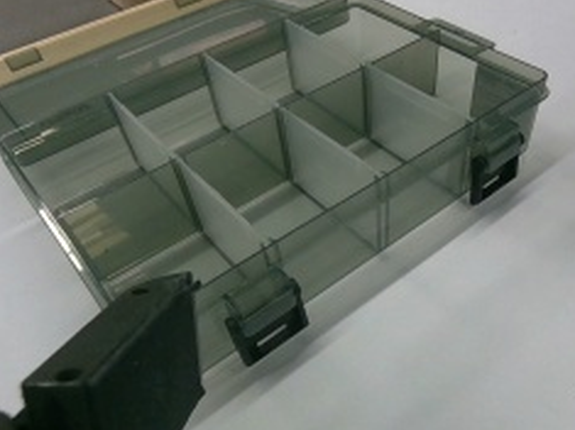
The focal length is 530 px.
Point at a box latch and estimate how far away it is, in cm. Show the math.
Position in the image: (265, 318)
Edges: (230, 334), (299, 292)
Apparent size = sqrt((299 - 230)**2 + (334 - 292)**2) = 81 px
Actual size ~ 2.6 cm
Distance = focal length * actual size / apparent size = 530 * 2.6 / 81 = 17.0 cm
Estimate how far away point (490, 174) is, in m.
0.222
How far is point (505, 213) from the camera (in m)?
0.234
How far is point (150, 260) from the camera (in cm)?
22.0
